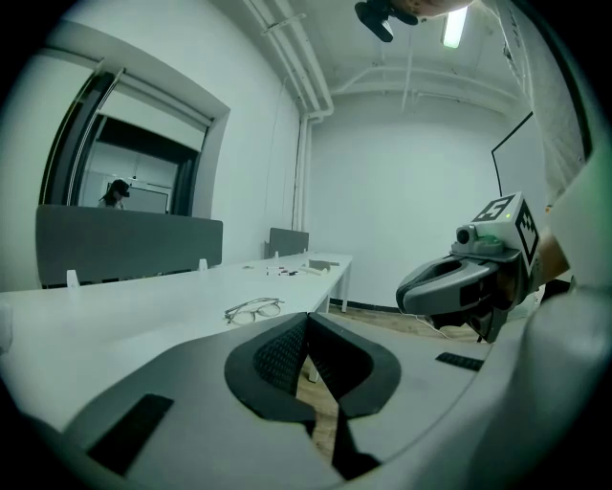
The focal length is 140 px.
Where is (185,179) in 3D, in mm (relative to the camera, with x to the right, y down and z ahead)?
(-824, -439, 770)

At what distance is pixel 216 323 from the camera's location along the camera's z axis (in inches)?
10.25

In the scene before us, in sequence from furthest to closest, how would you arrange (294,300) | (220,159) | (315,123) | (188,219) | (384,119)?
(315,123) > (384,119) > (220,159) > (188,219) > (294,300)

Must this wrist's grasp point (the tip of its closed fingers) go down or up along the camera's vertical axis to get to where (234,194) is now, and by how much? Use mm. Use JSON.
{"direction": "up", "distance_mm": 380}

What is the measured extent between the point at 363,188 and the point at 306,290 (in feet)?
5.556

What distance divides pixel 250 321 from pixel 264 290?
0.641 ft

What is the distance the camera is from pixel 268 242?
51.41 inches

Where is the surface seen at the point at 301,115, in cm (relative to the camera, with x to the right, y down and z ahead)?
(-7.5, -194.0, 175.9)

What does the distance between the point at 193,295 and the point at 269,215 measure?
3.349 feet

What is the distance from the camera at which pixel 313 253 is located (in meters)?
1.798

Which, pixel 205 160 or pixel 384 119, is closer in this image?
pixel 205 160

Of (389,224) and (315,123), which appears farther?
(315,123)

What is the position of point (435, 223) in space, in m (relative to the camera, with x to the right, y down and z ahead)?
(1.625, -0.254, 1.459)

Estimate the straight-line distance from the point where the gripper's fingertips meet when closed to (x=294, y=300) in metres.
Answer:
0.344

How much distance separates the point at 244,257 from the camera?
1011 mm

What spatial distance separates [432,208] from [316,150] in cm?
180.7

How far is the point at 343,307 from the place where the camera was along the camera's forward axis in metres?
1.869

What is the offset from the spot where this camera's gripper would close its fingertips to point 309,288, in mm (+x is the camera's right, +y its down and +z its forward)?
(2, 121, 436)

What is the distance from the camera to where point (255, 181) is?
1074 millimetres

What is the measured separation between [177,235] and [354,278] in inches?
72.07

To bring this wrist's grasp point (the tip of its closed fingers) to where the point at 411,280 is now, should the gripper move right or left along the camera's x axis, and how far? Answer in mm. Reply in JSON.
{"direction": "right", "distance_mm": 97}

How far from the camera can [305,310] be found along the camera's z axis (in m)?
0.372

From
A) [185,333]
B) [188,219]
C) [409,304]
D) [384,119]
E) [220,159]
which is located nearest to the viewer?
[409,304]

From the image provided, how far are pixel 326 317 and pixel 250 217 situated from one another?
107.9 cm

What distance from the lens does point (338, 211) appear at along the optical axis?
1861 millimetres

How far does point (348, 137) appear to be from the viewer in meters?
1.793
